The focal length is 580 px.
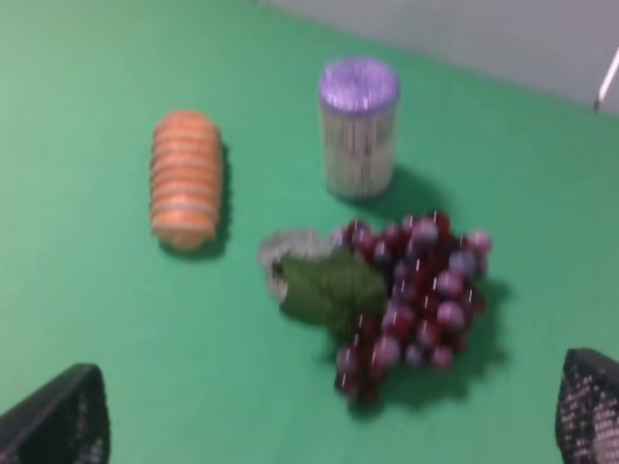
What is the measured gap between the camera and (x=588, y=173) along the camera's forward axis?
522 millimetres

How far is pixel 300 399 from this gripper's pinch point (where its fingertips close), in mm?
303

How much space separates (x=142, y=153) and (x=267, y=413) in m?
0.286

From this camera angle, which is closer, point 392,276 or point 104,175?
point 392,276

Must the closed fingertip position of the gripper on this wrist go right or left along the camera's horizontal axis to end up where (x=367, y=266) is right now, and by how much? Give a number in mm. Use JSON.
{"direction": "right", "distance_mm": 36}

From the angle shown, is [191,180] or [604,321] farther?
[191,180]

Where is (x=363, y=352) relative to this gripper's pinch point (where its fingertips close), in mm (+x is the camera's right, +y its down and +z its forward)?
(34, 49, 280)

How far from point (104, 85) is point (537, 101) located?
44.5 cm

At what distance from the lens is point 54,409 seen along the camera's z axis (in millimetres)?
97

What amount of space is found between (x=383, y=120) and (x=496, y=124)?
0.184 m

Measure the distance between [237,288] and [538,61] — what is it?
365 mm

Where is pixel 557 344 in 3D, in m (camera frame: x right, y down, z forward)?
(0.182, 0.079, 0.426)

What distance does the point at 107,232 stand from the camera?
508 mm

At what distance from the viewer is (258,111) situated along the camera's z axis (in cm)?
58.9

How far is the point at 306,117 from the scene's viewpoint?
58.1cm

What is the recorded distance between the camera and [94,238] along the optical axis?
1.656 ft

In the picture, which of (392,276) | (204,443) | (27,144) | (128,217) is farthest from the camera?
(27,144)

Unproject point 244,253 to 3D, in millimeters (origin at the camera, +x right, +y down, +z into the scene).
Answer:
(-52, 15, 487)

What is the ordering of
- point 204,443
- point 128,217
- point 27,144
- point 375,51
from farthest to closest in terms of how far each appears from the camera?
point 375,51 > point 27,144 > point 128,217 > point 204,443

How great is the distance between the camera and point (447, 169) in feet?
1.744

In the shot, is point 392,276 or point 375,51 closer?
point 392,276

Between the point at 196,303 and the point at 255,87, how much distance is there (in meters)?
0.259

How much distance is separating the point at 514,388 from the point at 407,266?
0.110 meters

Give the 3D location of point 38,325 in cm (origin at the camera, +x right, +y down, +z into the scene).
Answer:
(-20.9, 7.0, 45.8)

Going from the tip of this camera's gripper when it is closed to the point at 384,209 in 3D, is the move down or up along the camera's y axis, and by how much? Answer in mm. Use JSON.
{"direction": "up", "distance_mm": 54}

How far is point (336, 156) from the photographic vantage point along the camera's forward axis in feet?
1.541

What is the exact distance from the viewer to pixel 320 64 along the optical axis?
0.630m
